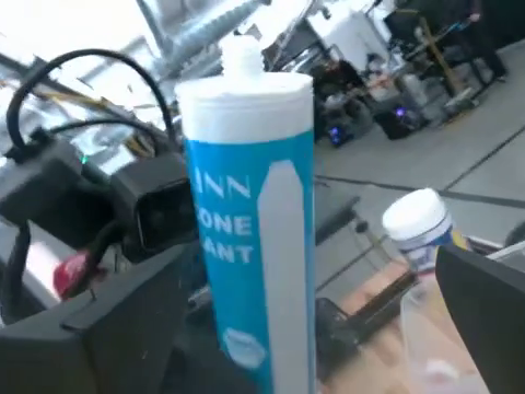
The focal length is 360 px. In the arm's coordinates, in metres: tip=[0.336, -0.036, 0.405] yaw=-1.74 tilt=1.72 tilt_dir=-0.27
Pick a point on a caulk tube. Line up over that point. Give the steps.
Caulk tube: at (246, 108)
Where the gripper would land: (317, 259)
Error right in the image ≈ 0.008 m (measured in the arm's xy plane; from this camera angle, the point appears left of the landing spot)
Error up in the image ≈ 0.001 m
Image right, in the arm's axes = (cos(yaw), sin(yaw)) = (cos(-1.74), sin(-1.74)) = (-0.168, -0.986)
Image up, in the arm's axes = (-sin(yaw), cos(yaw)) = (0.986, -0.168)
Move = error right × image right + error up × image up = 0.008 × (-0.168, -0.986) + 0.001 × (0.986, -0.168) = (0.000, -0.008) m
Target = tip + move = (0.336, -0.036) + (0.000, -0.008) = (0.336, -0.044) m
Length of the move = √(0.000² + (-0.008)²) = 0.008 m
Lined up to begin with (within 0.02 m)? 0.008 < 0.02, so yes
